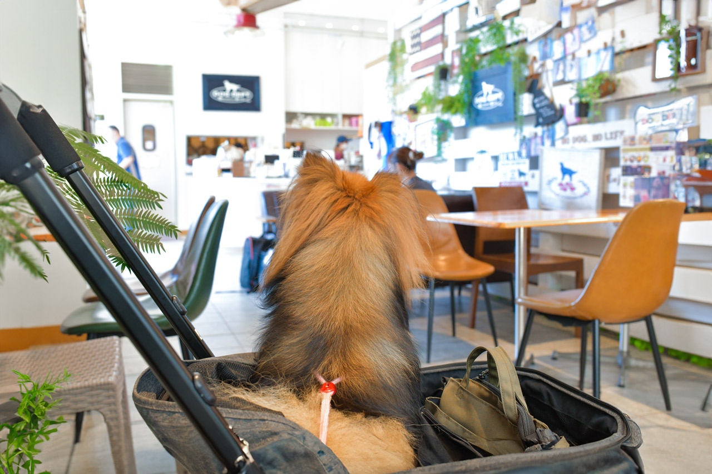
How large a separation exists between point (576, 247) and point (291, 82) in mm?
8407

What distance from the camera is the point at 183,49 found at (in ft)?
33.5

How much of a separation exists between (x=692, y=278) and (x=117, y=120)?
9.87 metres

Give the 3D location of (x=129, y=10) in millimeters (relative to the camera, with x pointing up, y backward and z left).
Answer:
(4206, -9672, 4211)

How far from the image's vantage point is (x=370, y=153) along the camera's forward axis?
1019 cm

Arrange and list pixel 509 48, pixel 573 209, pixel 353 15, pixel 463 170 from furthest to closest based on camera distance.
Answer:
pixel 353 15 > pixel 463 170 > pixel 509 48 > pixel 573 209

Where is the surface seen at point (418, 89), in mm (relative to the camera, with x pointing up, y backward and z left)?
(2230, -7875, -938)

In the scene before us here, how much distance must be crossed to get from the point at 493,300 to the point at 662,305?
1.73 meters

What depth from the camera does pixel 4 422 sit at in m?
0.84

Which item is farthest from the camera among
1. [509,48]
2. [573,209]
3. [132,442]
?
[509,48]

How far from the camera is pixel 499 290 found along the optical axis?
4883 mm

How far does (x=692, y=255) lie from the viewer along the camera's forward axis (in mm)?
3279

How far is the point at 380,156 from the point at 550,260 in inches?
232

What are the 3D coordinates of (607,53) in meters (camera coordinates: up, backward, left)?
(1.57, -4.45, -2.14)

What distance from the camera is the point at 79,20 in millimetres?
3137

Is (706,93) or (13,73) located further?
(706,93)

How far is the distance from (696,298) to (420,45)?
18.1ft

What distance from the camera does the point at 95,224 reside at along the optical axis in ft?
3.34

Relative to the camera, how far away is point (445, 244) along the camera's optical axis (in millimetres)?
3584

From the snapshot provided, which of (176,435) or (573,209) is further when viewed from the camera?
(573,209)

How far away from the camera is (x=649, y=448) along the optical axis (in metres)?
2.10

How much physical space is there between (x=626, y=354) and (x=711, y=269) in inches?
28.2

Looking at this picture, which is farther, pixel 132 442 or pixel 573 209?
pixel 573 209
